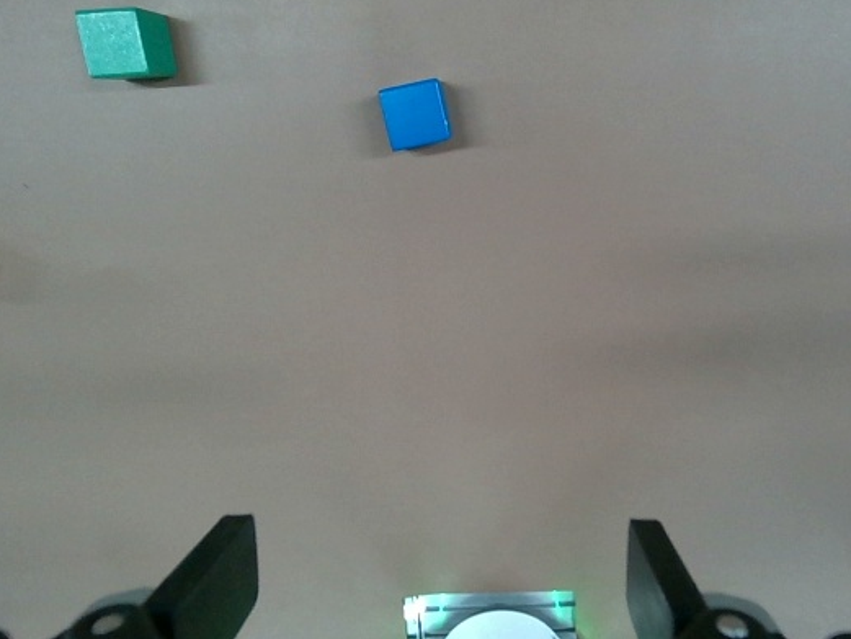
Quick sanity check: is the blue block at (412,107) closer than 30 centimetres to the end effector tips?
No.

